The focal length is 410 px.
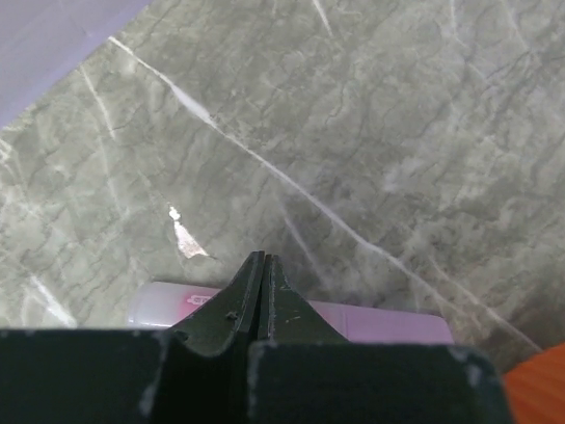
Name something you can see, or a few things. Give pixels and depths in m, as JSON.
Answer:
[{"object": "pale pink marker", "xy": [388, 324], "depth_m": 0.153}]

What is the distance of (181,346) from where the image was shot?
3.9 cm

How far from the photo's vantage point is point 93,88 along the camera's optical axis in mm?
172

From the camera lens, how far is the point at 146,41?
0.571 feet

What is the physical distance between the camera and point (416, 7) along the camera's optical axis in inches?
6.86

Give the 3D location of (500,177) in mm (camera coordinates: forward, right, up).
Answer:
(167, 90, 14)

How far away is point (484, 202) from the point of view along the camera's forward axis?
0.544 feet

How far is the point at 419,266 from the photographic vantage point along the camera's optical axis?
16.3 centimetres

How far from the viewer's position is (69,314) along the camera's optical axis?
0.536ft

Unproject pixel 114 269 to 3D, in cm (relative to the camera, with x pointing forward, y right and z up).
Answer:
(16.5, -6.8, -2.3)

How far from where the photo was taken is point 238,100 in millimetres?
171

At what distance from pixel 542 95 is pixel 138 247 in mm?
180

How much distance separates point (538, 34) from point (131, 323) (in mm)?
206

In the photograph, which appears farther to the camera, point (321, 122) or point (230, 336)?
point (321, 122)

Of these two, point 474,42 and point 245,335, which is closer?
point 245,335

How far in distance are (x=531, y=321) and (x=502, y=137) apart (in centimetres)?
7.6

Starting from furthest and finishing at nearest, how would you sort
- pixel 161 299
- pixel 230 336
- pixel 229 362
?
1. pixel 161 299
2. pixel 230 336
3. pixel 229 362

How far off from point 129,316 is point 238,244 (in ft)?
0.165
